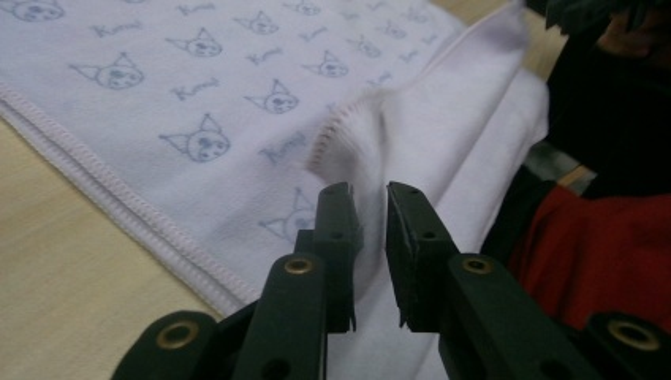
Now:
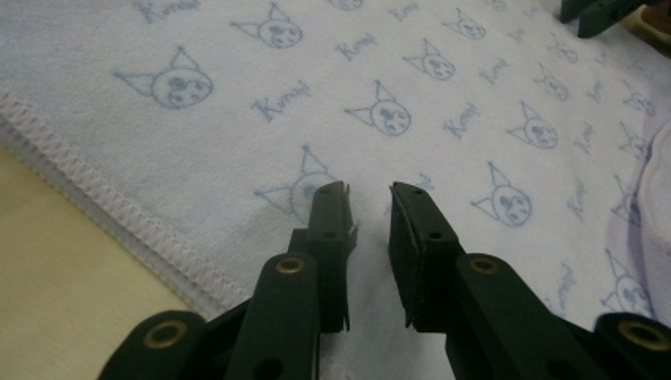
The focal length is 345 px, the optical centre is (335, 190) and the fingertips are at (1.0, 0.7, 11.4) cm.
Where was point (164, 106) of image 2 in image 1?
[106, 87]
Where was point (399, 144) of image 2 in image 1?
[282, 118]
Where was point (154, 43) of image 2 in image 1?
[102, 49]
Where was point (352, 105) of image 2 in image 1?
[250, 94]
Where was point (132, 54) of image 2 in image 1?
[84, 55]
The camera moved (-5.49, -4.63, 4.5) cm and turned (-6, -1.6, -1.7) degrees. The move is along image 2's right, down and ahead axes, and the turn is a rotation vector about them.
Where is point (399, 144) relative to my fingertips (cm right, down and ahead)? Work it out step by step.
Match in image 1: (282, 118)
Lens distortion: small
Without the rotation = (282, 118) rotated by (6, 1.6, 1.7) degrees = (293, 78)
Disparity in x = 293 − 399 = -106 px
Pixels from centre = 293 − 335 = -42 px
Depth = (focal length × move right − pixels from centre × move ahead) / disparity = (345 × (-5.49) − (-42) × 4.5) / (-106) = (-1894.05 − (-189)) / (-106) = -1705.05 / (-106) = 16.1 cm
Right of the camera = (x − centre x) × depth / focal length = (399 − 335) × 16.1 / 345 = 3.0 cm
Down from the camera = (y − centre y) × depth / focal length = (144 − 190) × 16.1 / 345 = -2.1 cm
From the fingertips = (right, down, depth) − fingertips = (3.0, -2.1, 16.1) − (1.0, 0.7, 11.4) = (2.0, -2.8, 4.7) cm
Between the fingers? no
